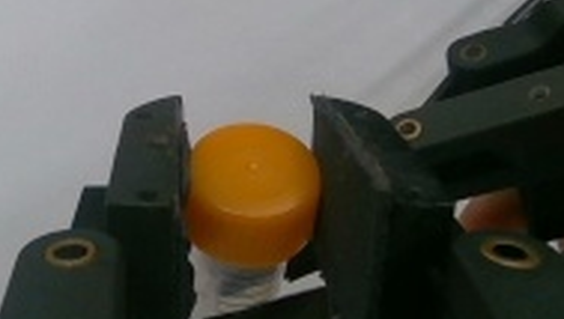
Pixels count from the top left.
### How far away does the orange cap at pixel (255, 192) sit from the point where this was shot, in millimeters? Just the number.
94

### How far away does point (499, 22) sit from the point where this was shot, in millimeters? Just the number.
444

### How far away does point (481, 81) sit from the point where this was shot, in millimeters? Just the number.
134

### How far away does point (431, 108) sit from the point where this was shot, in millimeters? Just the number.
128

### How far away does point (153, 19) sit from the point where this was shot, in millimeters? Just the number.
377

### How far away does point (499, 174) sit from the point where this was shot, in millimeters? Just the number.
130

